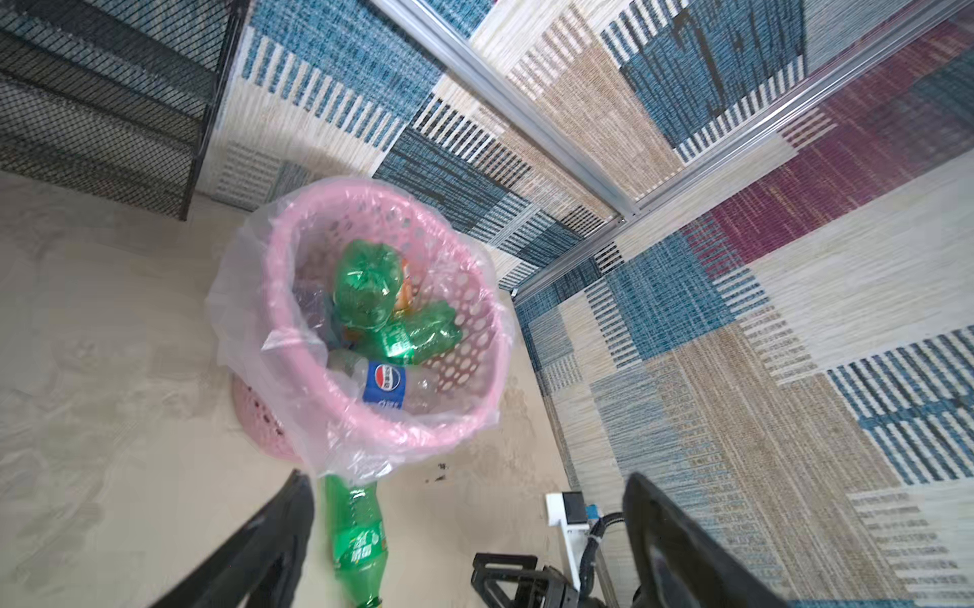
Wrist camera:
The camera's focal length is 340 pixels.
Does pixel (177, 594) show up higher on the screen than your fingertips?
No.
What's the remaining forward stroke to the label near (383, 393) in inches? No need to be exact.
7 inches.
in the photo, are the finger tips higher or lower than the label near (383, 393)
Lower.
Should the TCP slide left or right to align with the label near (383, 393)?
Left.
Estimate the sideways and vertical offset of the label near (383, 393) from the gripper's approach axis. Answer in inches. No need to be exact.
Left: 3 inches, then down: 5 inches.
